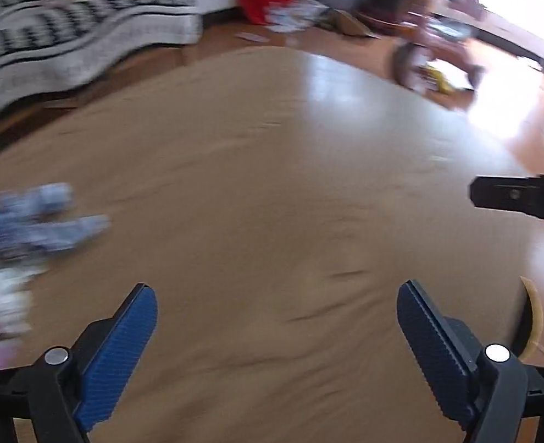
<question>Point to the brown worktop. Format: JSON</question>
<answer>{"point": [272, 169]}</answer>
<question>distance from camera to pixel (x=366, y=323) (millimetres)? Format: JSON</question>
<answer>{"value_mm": 225}</answer>
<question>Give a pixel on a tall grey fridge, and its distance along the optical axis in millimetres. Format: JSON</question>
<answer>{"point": null, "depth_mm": null}</answer>
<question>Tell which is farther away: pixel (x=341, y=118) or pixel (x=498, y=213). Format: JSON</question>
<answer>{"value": "pixel (x=341, y=118)"}</answer>
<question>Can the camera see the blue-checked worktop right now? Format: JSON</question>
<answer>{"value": false}</answer>
